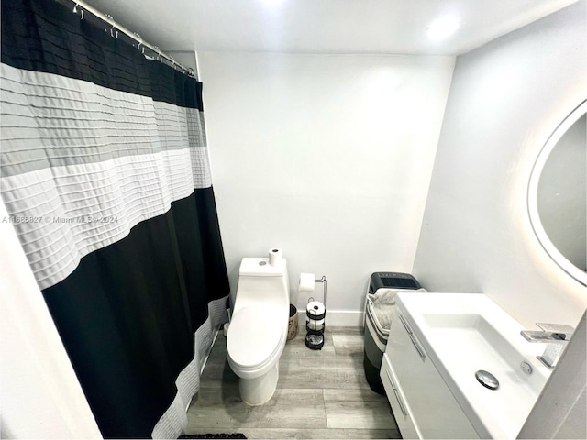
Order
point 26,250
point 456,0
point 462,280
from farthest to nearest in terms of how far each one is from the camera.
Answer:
point 462,280
point 456,0
point 26,250

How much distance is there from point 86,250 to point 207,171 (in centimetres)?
97

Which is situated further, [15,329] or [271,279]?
[271,279]

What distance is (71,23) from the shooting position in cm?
66

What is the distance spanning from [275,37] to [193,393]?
6.94 feet

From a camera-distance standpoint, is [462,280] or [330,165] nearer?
[462,280]

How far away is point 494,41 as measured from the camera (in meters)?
1.16

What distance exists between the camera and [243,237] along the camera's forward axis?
1856mm

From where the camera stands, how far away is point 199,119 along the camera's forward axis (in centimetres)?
148

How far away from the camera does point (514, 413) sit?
0.78 metres

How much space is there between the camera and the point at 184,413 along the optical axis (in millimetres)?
1271

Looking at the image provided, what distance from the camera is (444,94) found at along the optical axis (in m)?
1.51

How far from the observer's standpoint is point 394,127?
1.58 meters

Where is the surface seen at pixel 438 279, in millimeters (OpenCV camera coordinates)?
(977, 398, 1552)

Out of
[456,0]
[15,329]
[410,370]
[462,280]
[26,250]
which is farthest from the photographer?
[462,280]

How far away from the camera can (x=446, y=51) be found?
137cm

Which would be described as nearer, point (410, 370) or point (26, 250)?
point (26, 250)

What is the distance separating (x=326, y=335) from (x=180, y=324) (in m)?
1.25

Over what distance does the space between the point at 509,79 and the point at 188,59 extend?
176 centimetres

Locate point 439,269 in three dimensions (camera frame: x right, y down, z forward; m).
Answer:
(0.98, 0.33, 1.55)

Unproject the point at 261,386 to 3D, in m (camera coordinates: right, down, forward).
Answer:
(-0.20, 1.03, 1.43)

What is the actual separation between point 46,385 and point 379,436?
1620 millimetres

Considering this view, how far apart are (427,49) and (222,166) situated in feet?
4.83
